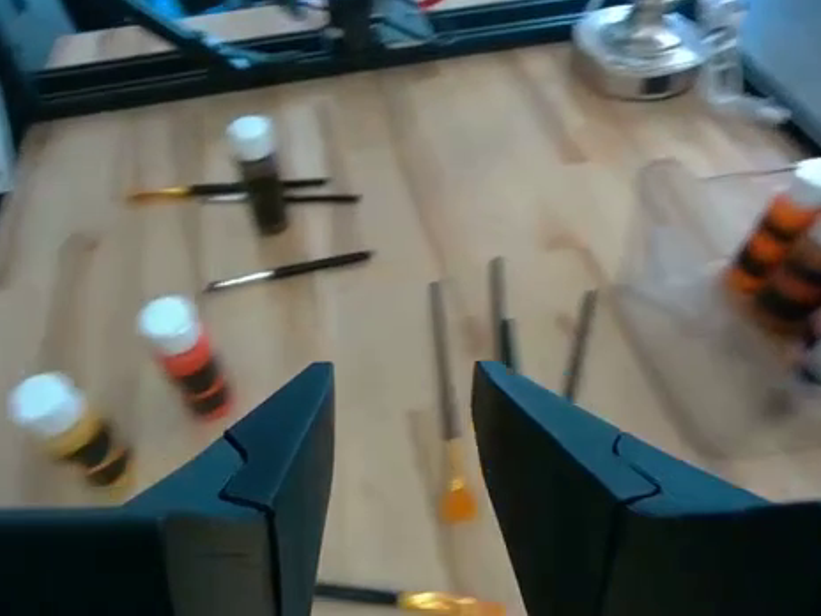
If something struck the orange bottle at (795, 209) on its right as seen in the photo, would the orange bottle at (795, 209) move toward the middle or the edge of the frame? the middle
Which way, leftward or rightward in the camera's view, must the dark-handled paintbrush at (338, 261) be slid to knock into the orange bottle at (795, 209)? rightward
